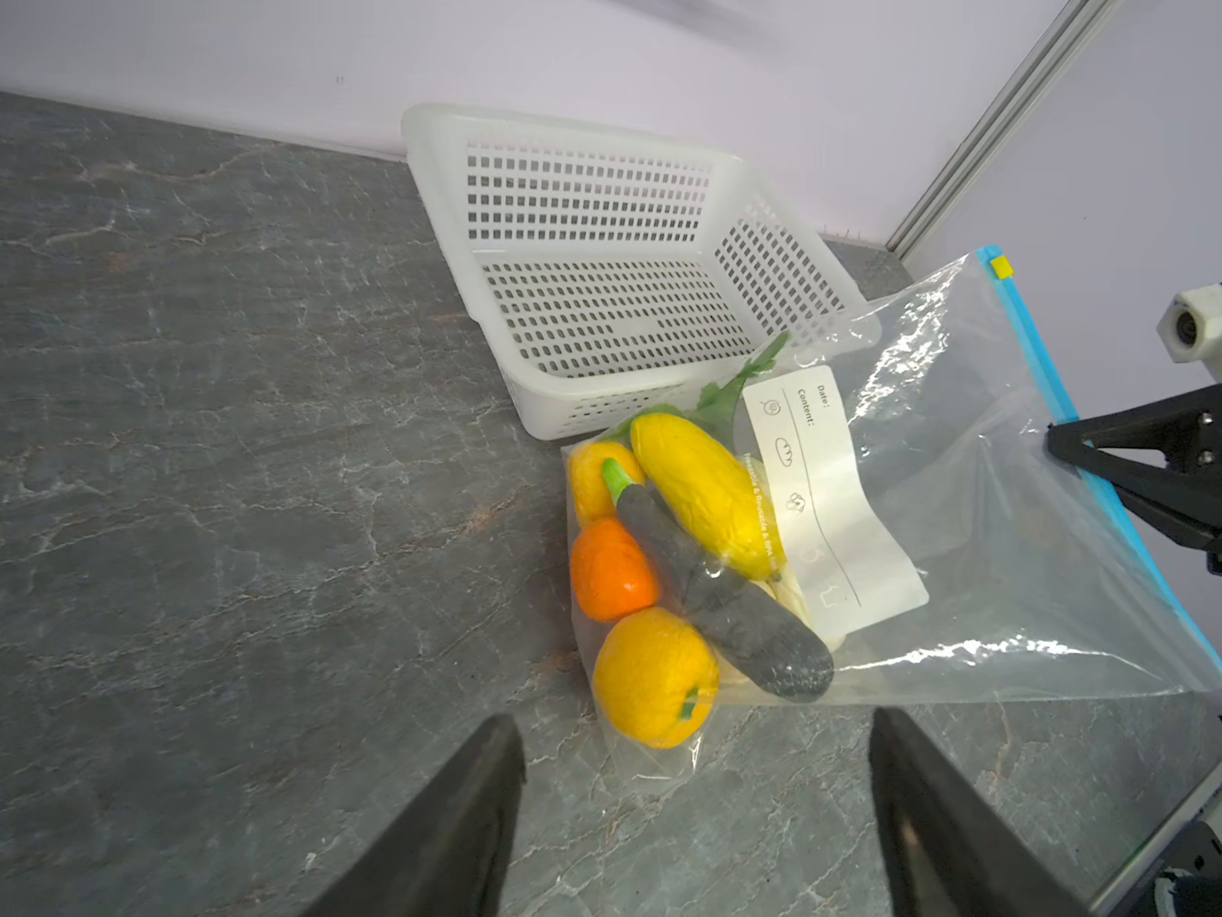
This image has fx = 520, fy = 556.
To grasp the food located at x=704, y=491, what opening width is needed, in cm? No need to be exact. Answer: 4 cm
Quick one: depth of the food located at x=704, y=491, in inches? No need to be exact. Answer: 10 in
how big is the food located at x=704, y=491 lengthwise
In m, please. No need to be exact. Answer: 0.10 m
